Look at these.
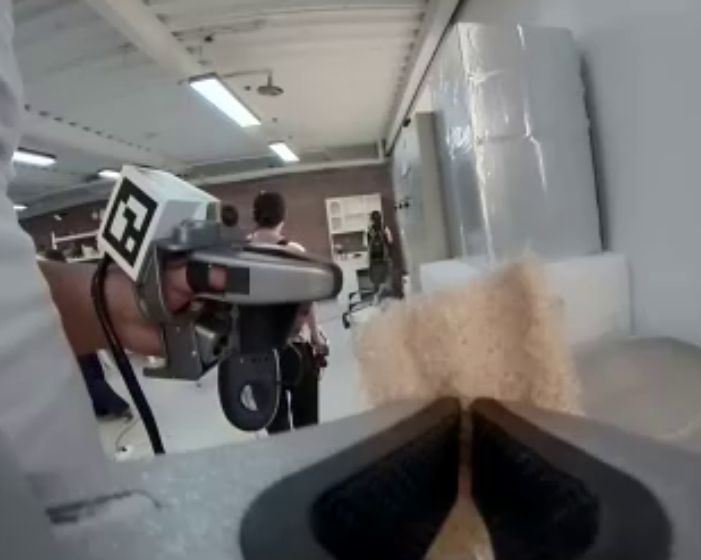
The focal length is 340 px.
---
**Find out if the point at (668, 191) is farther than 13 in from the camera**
Yes.

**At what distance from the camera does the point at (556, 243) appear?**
About 31.5 in.

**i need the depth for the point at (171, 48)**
About 92.0 in.

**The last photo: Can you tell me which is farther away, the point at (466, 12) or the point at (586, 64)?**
The point at (466, 12).

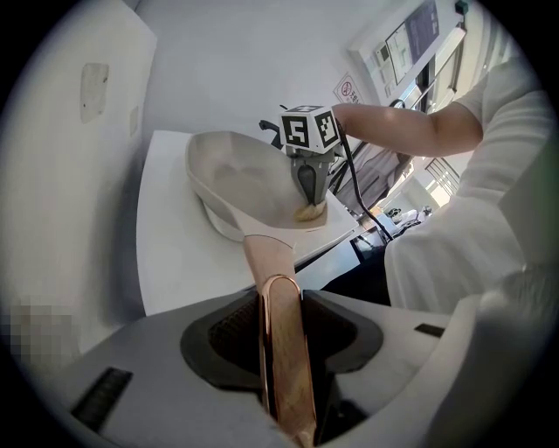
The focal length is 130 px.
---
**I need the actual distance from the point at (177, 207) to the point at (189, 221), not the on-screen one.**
About 1.2 in.

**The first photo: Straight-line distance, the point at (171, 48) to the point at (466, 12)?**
About 87.5 in.

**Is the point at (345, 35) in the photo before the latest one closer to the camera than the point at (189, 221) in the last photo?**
No.

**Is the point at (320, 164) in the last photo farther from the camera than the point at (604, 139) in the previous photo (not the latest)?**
No.

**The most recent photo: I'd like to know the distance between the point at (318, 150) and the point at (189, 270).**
About 9.8 in.

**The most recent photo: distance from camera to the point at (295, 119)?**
About 6.9 in.

